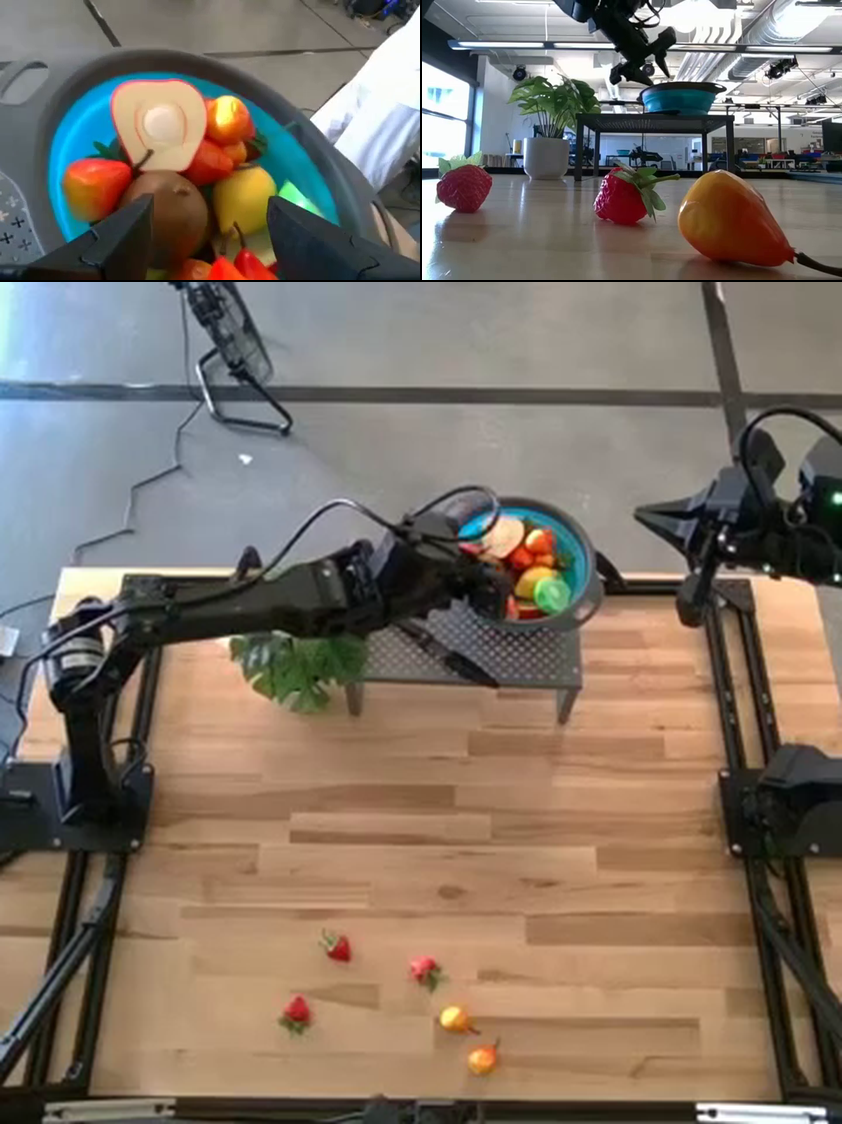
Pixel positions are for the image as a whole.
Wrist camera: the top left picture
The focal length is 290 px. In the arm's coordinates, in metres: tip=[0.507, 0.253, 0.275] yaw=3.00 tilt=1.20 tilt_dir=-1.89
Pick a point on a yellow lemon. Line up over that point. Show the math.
Yellow lemon: pixel (248, 195)
Where the gripper would land: (165, 264)
Error right in the image ≈ 0.048 m
Error up in the image ≈ 0.049 m
Image right, in the arm's axes = (cos(yaw), sin(yaw)) = (cos(3.00), sin(3.00)) = (-0.990, 0.141)
Image up, in the arm's axes = (-sin(yaw), cos(yaw)) = (-0.141, -0.990)
Move = error right × image right + error up × image up = 0.048 × (-0.990, 0.141) + 0.049 × (-0.141, -0.990) = (-0.054, -0.042) m
New position = tip + move = (0.507, 0.253) + (-0.054, -0.042) = (0.453, 0.211) m
Distance to move = √((-0.054)² + (-0.042)²) = 0.068 m
Lined up to begin with (within 0.02 m)? 0.068 ≥ 0.02, so no
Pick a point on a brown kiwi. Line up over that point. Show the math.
Brown kiwi: pixel (168, 208)
Where the gripper would land: (165, 264)
Error right in the image ≈ -0.008 m
Error up in the image ≈ 0.018 m
Image right, in the arm's axes = (cos(yaw), sin(yaw)) = (cos(3.00), sin(3.00)) = (-0.990, 0.141)
Image up, in the arm's axes = (-sin(yaw), cos(yaw)) = (-0.141, -0.990)
Move = error right × image right + error up × image up = -0.008 × (-0.990, 0.141) + 0.018 × (-0.141, -0.990) = (0.005, -0.019) m
New position = tip + move = (0.507, 0.253) + (0.005, -0.019) = (0.512, 0.234) m
Distance to move = √(0.005² + (-0.019)²) = 0.01965 m
Lined up to begin with (within 0.02 m)? 0.01965 < 0.02, so yes
